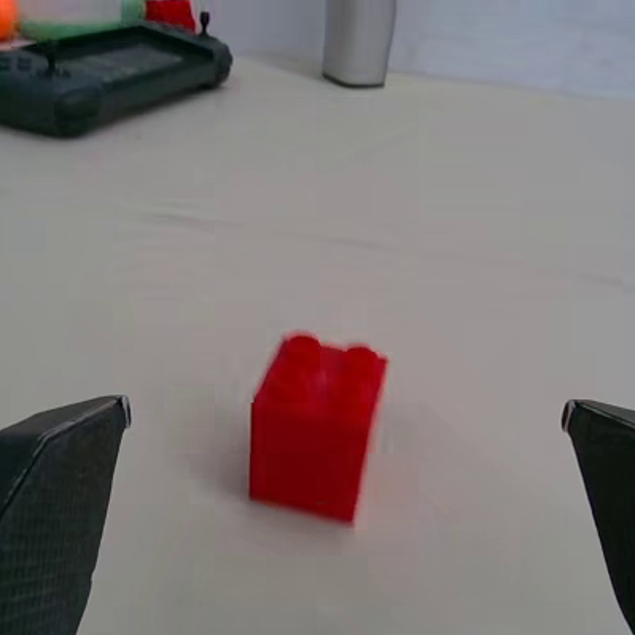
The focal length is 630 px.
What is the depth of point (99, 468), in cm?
8.8
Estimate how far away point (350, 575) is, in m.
0.162
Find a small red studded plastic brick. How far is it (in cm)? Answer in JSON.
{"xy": [314, 405], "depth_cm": 16.0}
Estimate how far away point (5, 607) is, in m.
0.062
